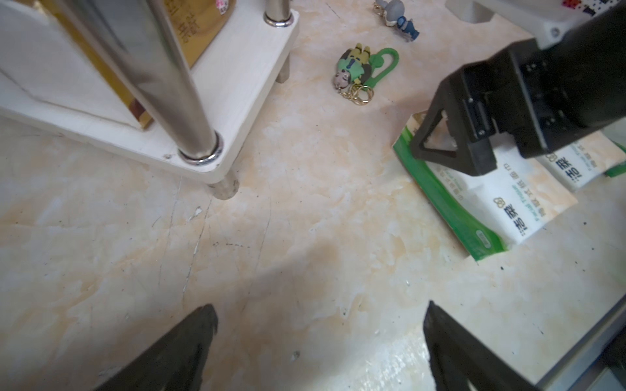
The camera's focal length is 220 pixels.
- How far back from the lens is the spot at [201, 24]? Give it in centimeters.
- About 17.7 centimeters
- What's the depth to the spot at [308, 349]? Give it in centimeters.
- About 17.0 centimeters
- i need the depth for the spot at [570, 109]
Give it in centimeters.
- About 12.8 centimeters
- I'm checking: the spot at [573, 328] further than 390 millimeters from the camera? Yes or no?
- No
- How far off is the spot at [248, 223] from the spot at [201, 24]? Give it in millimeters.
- About 159 millimeters
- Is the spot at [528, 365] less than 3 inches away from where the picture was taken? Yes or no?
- No
